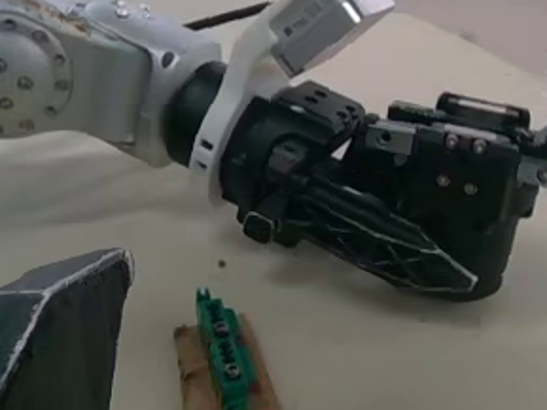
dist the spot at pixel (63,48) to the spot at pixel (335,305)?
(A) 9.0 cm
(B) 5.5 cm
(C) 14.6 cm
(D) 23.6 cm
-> C
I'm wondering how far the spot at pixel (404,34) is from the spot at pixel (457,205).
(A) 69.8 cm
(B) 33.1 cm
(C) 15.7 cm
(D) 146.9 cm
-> B
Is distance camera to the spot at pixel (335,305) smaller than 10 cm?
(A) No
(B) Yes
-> A
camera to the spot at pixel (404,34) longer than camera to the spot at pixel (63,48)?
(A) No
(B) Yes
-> B
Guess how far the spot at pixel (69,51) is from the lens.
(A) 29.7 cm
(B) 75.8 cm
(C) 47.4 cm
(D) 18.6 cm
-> A
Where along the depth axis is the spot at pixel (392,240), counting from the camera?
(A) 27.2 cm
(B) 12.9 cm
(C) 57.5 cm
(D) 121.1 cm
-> A
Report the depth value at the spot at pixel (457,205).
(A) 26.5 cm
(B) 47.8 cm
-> A
